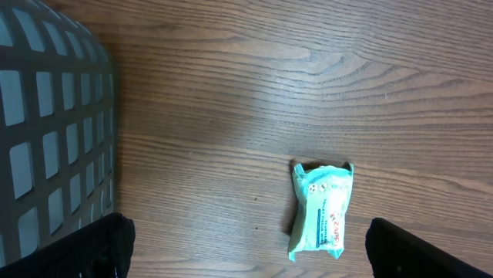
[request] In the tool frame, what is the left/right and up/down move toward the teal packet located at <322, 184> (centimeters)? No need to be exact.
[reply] It's 9 centimeters right and 10 centimeters down in the gripper's frame.
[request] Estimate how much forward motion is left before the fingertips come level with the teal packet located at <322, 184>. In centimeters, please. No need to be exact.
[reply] It's 16 centimeters.
